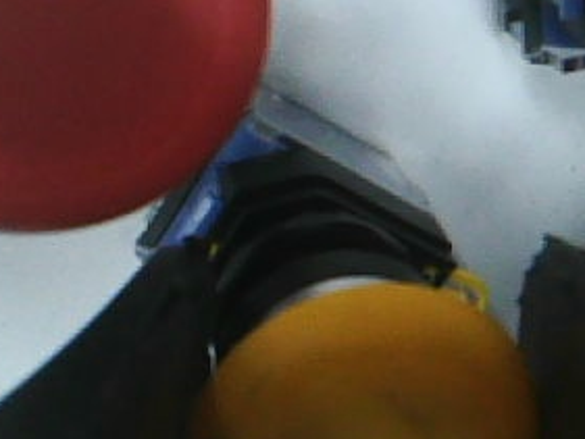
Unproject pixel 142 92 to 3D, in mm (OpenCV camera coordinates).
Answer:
(-12, -11, 85)

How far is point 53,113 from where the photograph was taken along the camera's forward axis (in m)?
0.085

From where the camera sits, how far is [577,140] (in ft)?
0.603

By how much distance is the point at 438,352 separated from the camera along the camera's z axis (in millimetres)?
108

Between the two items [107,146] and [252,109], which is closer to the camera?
[107,146]

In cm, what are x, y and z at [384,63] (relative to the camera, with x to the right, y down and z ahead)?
(1.5, -2.6, 17.1)

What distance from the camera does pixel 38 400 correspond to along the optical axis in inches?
3.55

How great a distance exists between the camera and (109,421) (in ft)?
0.285

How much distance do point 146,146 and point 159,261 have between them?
3.6 centimetres

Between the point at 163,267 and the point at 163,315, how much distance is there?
1.2 centimetres

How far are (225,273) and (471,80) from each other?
6.6cm

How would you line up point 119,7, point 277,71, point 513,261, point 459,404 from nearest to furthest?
1. point 119,7
2. point 459,404
3. point 277,71
4. point 513,261

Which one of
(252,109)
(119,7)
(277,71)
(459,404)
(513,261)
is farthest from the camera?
(513,261)

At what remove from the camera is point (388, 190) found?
0.482 feet

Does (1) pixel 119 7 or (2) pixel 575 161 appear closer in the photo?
(1) pixel 119 7

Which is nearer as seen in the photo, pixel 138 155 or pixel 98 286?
pixel 138 155

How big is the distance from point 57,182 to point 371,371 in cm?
3.9

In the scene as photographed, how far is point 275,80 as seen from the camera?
0.168 meters

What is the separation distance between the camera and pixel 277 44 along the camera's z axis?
16.6 cm

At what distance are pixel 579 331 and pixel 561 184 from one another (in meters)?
0.086

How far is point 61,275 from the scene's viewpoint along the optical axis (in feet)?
0.572

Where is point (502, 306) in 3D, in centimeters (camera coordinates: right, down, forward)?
(4.0, 1.6, 19.5)
